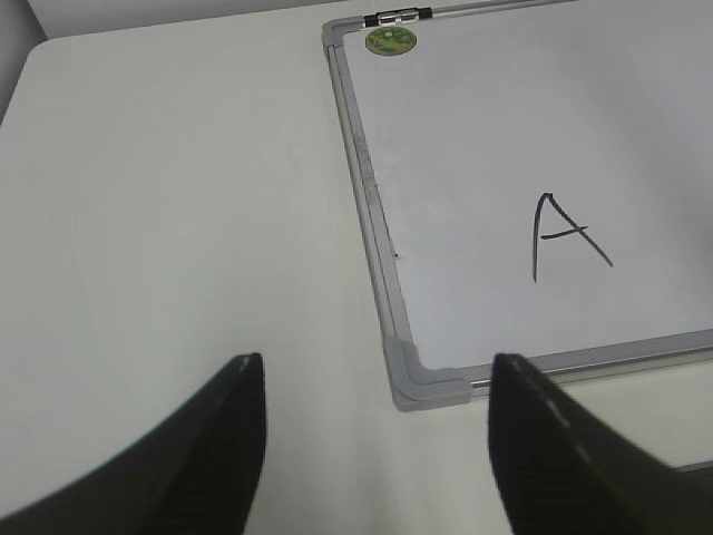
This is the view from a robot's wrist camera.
Along the viewing direction, how far away is the spot at (x=628, y=417) (centimetres)? Digits only. 33.2
How far off is the spot at (x=135, y=468) from whoever took this picture (centimetres)? Digits only. 7.7
How far back from the lens is the spot at (x=28, y=424) (centimetres)? Digits only. 35.1
quick q: the spot at (x=291, y=390) farther from cam than the spot at (x=178, y=502)? True or false? true
What depth would a depth sensor at the camera report for the spot at (x=77, y=241) (centimetres)? Digits only. 44.6
How far back from the lens is the spot at (x=286, y=321) (centimetres)? Digits only. 38.7
How far from the spot at (x=77, y=241) is the spot at (x=291, y=390) (centimetres)? Digits only. 22.7
